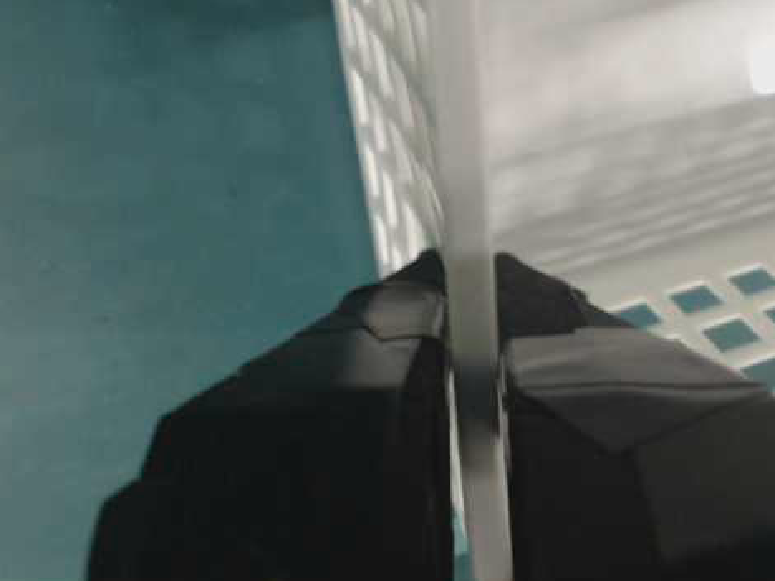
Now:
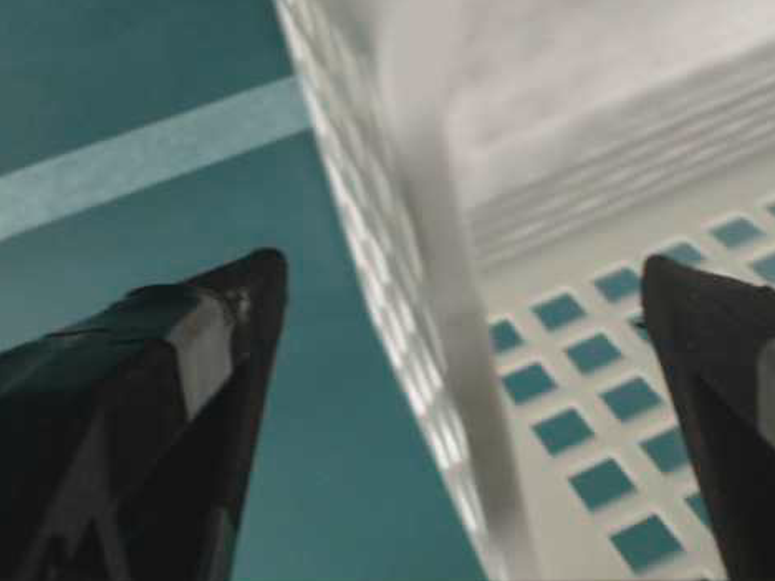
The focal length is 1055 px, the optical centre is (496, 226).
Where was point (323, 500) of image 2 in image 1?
out of view
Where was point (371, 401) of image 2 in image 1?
out of view
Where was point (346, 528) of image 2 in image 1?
out of view
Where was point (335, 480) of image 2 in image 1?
out of view
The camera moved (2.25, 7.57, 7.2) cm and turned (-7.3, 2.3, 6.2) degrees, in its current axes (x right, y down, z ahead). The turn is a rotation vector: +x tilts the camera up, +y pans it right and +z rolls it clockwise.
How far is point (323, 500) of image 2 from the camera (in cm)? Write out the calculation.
Match in image 1: out of view, so can't triangulate
Depth ≈ 27.2 cm
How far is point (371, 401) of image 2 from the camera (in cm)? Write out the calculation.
Match in image 1: out of view, so can't triangulate
Depth ≈ 26.3 cm
